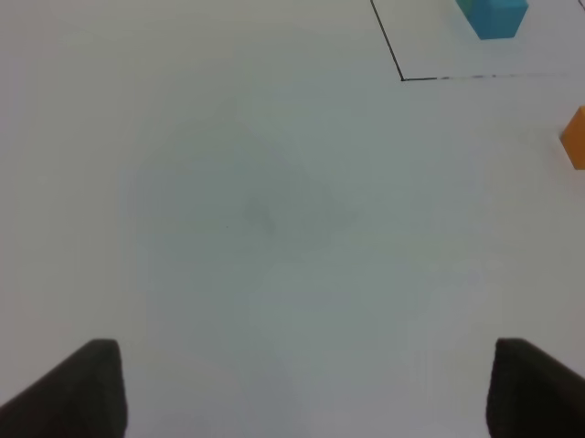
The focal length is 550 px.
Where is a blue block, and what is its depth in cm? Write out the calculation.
Position in the image: (494, 18)
Endpoints: (468, 20), (521, 20)
Apparent span = 521 - 468 = 53 px
True span ≈ 5.4 cm
Depth = focal length * true span / apparent span = 550 * 5.4 / 53 = 56.0 cm
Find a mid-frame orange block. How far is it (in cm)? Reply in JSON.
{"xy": [569, 143], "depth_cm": 48.6}
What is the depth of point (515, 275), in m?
0.399
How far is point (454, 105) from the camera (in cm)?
51.9
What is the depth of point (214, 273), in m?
0.380
